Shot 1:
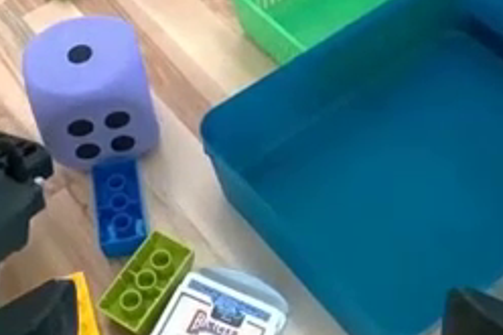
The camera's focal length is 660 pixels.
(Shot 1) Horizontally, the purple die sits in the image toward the left.
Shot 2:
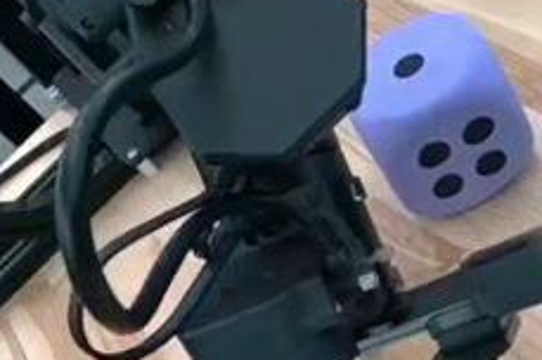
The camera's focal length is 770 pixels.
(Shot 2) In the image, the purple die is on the right.
